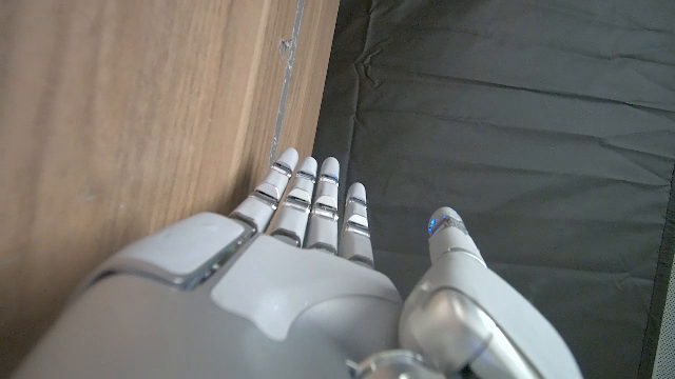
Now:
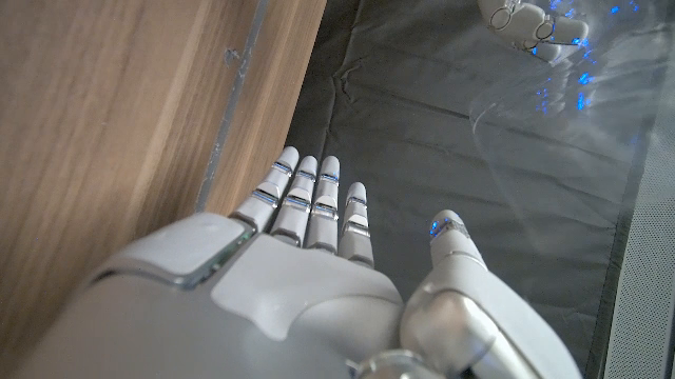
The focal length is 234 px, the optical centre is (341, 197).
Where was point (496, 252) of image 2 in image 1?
[539, 222]
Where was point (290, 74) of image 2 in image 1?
[319, 63]
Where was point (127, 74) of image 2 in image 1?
[222, 70]
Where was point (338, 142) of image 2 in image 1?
[366, 128]
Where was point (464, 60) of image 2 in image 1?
[491, 26]
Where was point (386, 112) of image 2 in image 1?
[413, 91]
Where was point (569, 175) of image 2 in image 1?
[614, 134]
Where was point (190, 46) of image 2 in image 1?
[259, 39]
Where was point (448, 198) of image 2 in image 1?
[485, 172]
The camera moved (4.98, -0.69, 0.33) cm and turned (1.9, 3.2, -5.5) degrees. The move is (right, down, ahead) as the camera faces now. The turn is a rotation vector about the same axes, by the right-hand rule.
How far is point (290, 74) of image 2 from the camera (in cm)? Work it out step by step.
Same point in image 1: (319, 63)
Lens distortion: small, but non-square pixels can throw off triangulation
Depth ≈ 41.8 cm
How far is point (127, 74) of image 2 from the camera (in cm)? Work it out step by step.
Same point in image 1: (222, 70)
Lens distortion: small, but non-square pixels can throw off triangulation
Depth ≈ 13.0 cm
